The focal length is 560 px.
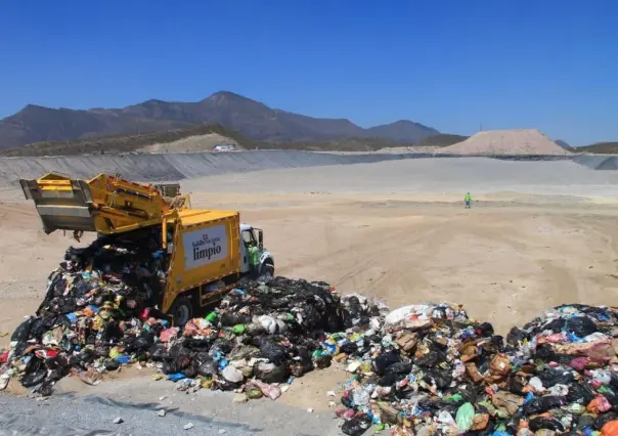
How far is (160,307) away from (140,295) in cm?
51

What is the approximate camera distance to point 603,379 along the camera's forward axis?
7.40 meters

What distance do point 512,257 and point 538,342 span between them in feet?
39.8

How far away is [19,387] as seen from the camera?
8.81 metres

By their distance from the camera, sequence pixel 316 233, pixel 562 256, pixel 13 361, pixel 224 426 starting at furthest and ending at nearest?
pixel 316 233 → pixel 562 256 → pixel 13 361 → pixel 224 426

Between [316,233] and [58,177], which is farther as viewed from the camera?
[316,233]

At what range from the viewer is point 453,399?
305 inches

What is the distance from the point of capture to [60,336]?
379 inches

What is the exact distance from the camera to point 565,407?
7.06 metres

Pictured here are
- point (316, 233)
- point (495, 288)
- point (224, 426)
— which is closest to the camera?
point (224, 426)

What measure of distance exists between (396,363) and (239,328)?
2921mm

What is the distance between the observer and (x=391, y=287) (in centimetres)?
1673

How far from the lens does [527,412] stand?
23.4 ft

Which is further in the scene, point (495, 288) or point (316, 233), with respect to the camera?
point (316, 233)

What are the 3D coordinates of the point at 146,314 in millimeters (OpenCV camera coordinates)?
(-3083, 1838, 10555)

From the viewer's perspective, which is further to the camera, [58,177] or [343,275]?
[343,275]

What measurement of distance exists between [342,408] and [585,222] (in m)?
23.7

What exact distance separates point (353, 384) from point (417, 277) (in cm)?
951

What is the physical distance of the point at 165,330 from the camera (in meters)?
10.5

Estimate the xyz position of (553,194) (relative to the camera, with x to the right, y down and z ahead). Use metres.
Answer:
(18.49, -1.74, 42.06)

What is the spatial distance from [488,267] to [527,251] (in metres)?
3.39

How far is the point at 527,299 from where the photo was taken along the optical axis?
15156mm

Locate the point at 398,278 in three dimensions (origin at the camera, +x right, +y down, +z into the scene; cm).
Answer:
(284, 193, 1762)
